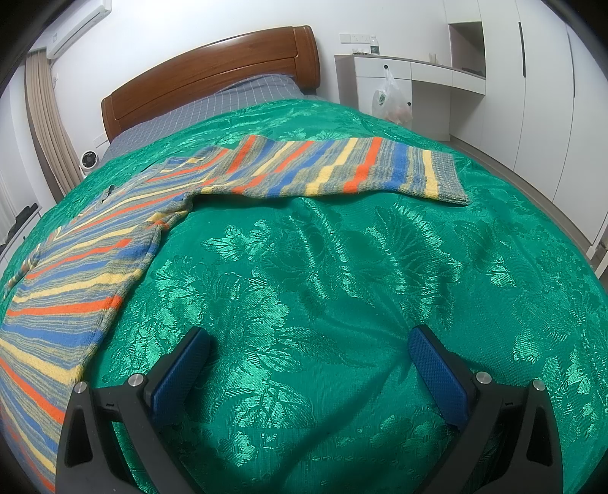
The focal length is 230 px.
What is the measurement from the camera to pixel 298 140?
0.875 ft

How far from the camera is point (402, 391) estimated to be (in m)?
0.071

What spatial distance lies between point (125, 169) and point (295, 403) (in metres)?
0.701

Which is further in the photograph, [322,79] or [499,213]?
[322,79]

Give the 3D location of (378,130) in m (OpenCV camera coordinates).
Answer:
(0.096, -0.178, 0.270)

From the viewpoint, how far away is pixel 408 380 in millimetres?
73

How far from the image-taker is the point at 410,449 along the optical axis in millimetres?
54

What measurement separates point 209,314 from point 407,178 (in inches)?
6.39

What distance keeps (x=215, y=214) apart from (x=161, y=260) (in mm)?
56

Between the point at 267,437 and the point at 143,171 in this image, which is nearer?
the point at 267,437

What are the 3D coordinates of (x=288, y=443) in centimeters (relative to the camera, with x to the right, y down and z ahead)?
(-0.6, 5.9, 6.1)

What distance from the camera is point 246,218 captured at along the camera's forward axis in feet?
0.514

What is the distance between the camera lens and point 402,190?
5.85 inches

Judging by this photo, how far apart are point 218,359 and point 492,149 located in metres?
2.148

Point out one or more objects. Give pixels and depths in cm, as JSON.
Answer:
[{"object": "green bedspread", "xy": [342, 285], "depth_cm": 10.7}, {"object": "plastic bag", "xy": [391, 101], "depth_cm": 113.7}]

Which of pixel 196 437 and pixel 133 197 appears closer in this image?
pixel 196 437

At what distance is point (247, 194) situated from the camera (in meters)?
0.171

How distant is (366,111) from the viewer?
123.3 centimetres
